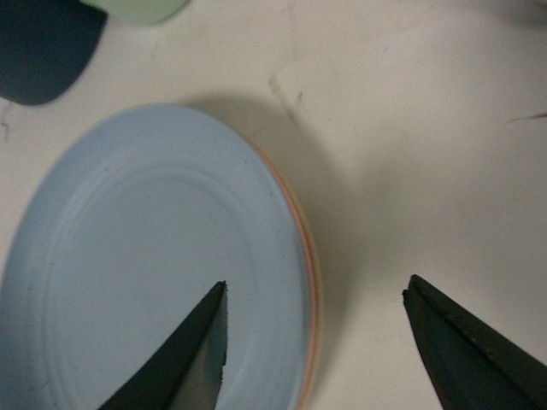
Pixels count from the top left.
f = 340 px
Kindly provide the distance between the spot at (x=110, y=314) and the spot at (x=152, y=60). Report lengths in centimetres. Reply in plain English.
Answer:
In the real scene, the spot at (x=110, y=314) and the spot at (x=152, y=60) are separated by 19.6 centimetres, point to point.
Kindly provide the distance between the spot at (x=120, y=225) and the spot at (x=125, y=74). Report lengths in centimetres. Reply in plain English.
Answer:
In the real scene, the spot at (x=120, y=225) and the spot at (x=125, y=74) are separated by 13.6 centimetres, point to point.
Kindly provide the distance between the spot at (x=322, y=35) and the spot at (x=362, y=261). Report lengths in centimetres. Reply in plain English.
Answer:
In the real scene, the spot at (x=322, y=35) and the spot at (x=362, y=261) are separated by 13.6 centimetres, point to point.
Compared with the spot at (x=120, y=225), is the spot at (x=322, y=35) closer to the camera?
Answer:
yep
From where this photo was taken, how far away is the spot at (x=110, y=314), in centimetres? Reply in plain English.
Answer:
Along the camera's viewing axis, the spot at (x=110, y=314) is 22.2 centimetres out.
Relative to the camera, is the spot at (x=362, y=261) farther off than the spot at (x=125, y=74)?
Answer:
nope
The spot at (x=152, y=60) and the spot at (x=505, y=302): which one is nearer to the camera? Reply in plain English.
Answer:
For the spot at (x=152, y=60) versus the spot at (x=505, y=302), closer to the camera is the spot at (x=505, y=302).
